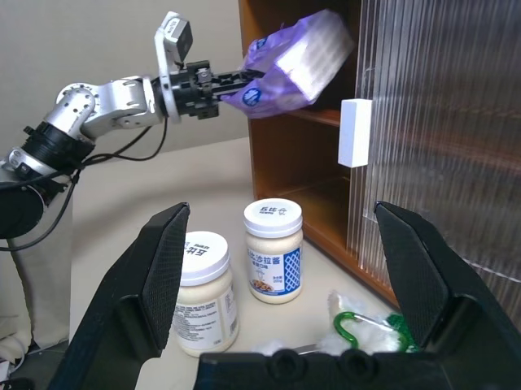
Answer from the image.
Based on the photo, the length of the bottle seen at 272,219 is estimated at four inches.
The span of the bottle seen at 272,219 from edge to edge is two inches.
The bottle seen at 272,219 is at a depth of eleven inches.
